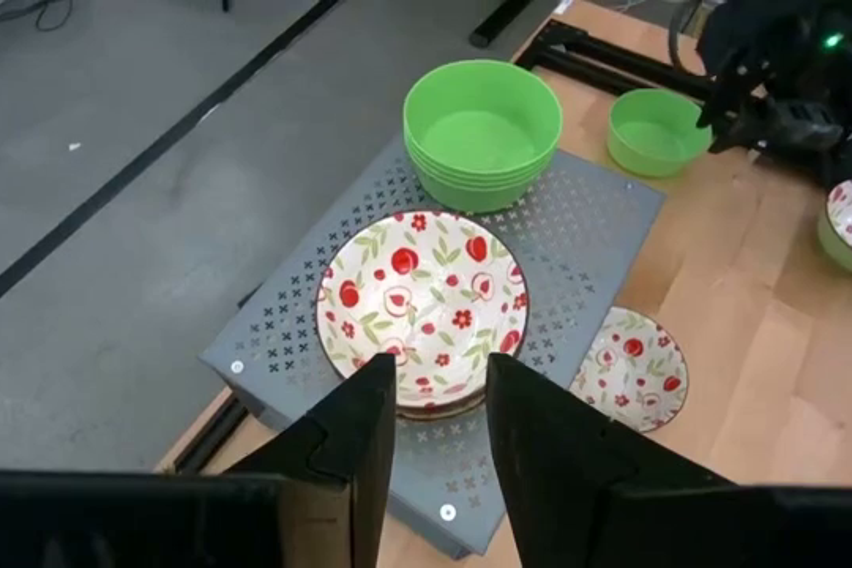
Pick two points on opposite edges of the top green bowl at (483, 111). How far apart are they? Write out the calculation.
Actual size ≈ 12.2 cm
Edges: (404, 118), (560, 118)
Size in the image = 560 - 404 = 156 px
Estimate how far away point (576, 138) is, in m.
0.676
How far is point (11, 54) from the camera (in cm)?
209.3
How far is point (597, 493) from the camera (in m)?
0.060
